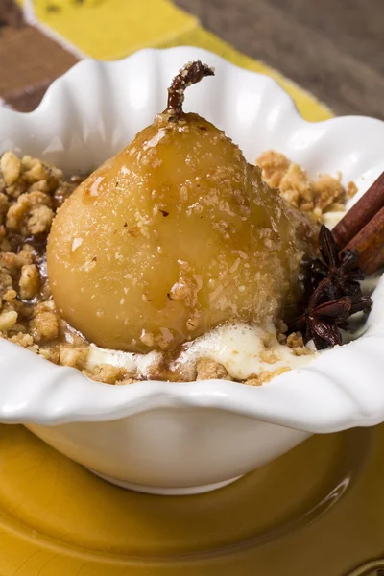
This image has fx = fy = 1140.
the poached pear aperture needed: 2.5 inches
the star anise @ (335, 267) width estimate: 0.8 inches
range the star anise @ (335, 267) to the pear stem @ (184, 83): 2.8 inches
